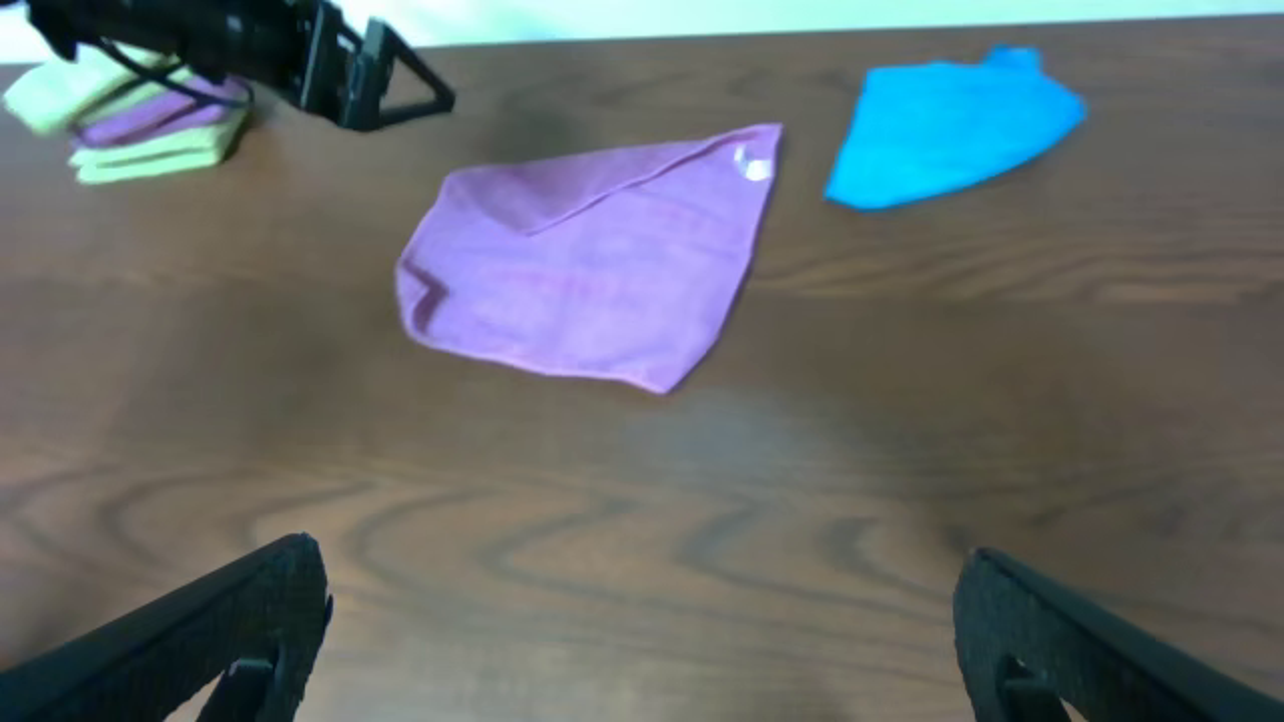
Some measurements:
the purple cloth @ 572,267 camera range = 55.4 cm
the purple cloth @ 572,267 width (real) = 29.8 cm
